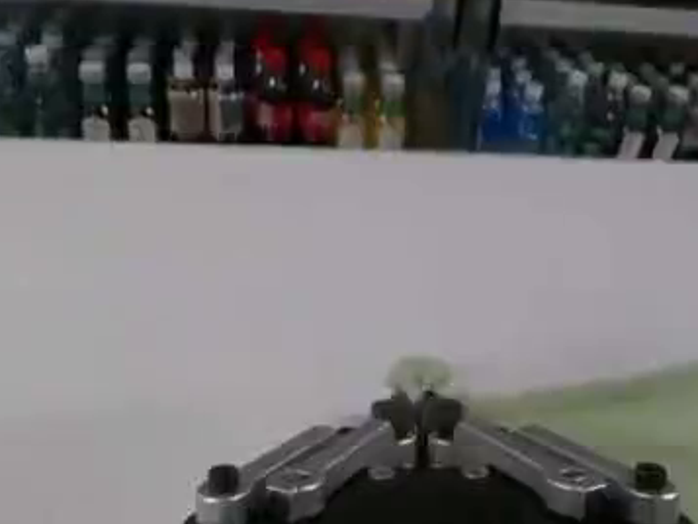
depth to the green fabric seen at column 421, row 368 - 27cm
true distance the green fabric seen at column 421, row 368 to pixel column 421, row 126 - 93cm
nearest pick (pixel column 108, row 159, pixel column 470, row 22) - pixel column 108, row 159
sensor-to-pixel column 264, row 225 distance - 34cm
pixel column 347, row 266 range from camera - 32cm
pixel column 491, row 317 depth (from camera) - 30cm
pixel column 208, row 40 range from camera - 120cm
pixel column 208, row 40 ↔ pixel column 347, row 266 distance - 101cm
